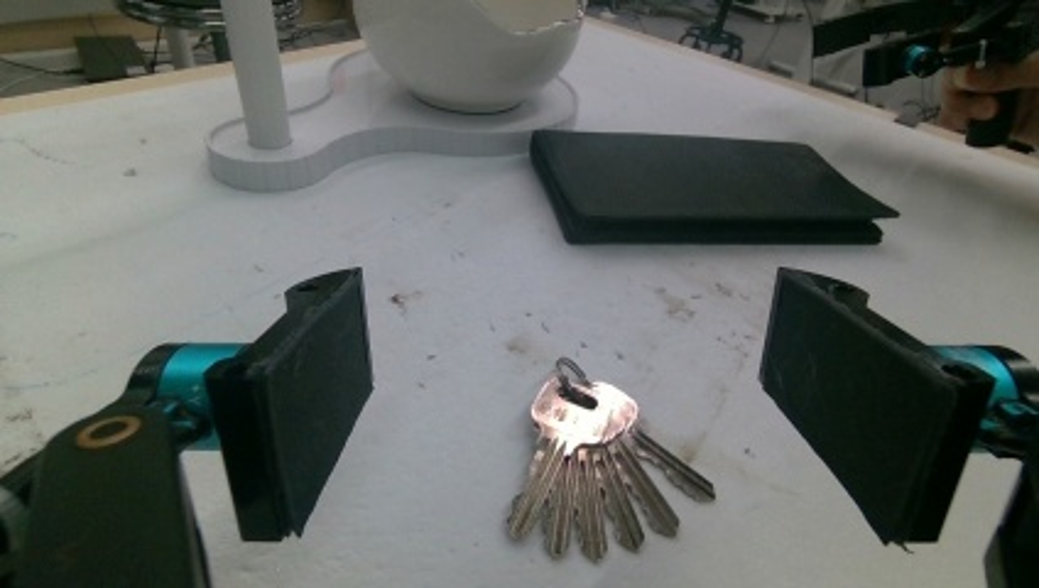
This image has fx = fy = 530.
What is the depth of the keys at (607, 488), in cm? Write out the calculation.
True span ≈ 4.7 cm
Edge pixels: (537, 447), (678, 530)
Span in pixels = √((678 - 537)² + (530 - 447)²) = 164 px
Depth = focal length × true span / span in pixels = 530 × 4.7 / 164 = 15.2 cm
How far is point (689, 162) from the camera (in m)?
0.300
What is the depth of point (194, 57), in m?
1.695
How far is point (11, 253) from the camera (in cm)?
19.8
